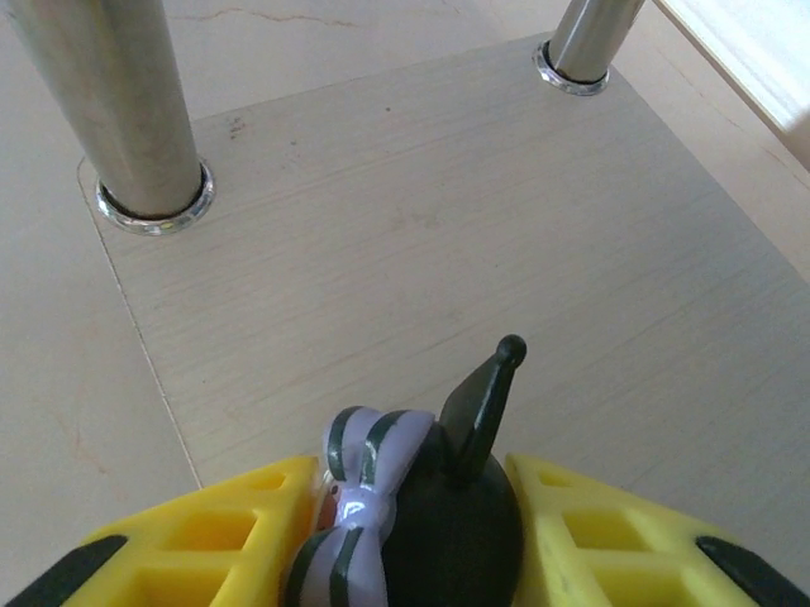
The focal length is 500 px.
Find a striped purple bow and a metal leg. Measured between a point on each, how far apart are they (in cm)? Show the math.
Striped purple bow: at (372, 445), depth ≈ 6.5 cm
Metal leg: at (103, 53), depth ≈ 8.9 cm
Gap across the image ≈ 8.1 cm
Depth gap = 8.9 - 6.5 = 2.4 cm
Straight-line distance = √(gap across the image² + depth gap²) = √(8.1² + 2.4²) = 8.4 cm
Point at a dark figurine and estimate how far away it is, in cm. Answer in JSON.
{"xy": [425, 531], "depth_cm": 6.4}
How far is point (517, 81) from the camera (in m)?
0.186
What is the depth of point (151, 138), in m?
0.110
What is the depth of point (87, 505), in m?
0.160
